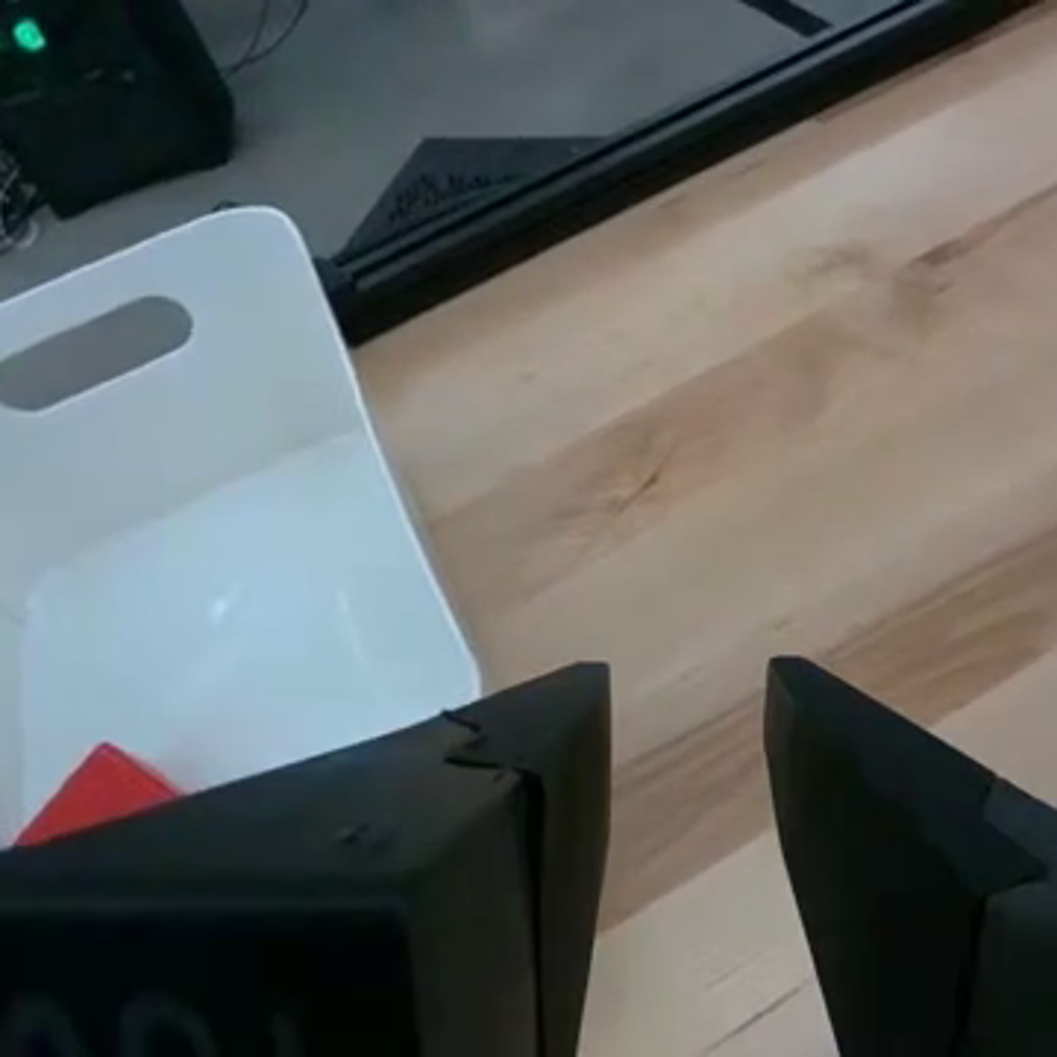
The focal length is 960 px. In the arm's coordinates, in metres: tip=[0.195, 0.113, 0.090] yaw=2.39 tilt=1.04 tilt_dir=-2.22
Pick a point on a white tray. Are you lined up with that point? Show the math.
White tray: at (92, 591)
Spot straight below the gripper: (740, 963)
Error right in the image ≈ -0.188 m
Error up in the image ≈ 0.117 m
Image right, in the arm's axes = (cos(yaw), sin(yaw)) = (cos(2.39), sin(2.39)) = (-0.731, 0.683)
Image up, in the arm's axes = (-sin(yaw), cos(yaw)) = (-0.683, -0.731)
Move = error right × image right + error up × image up = -0.188 × (-0.731, 0.683) + 0.117 × (-0.683, -0.731) = (0.058, -0.214) m
New position = tip + move = (0.195, 0.113) + (0.058, -0.214) = (0.253, -0.101) m
Distance to move = √(0.058² + (-0.214)²) = 0.222 m
Lined up (within 0.02 m)? 0.222 ≥ 0.02, so no
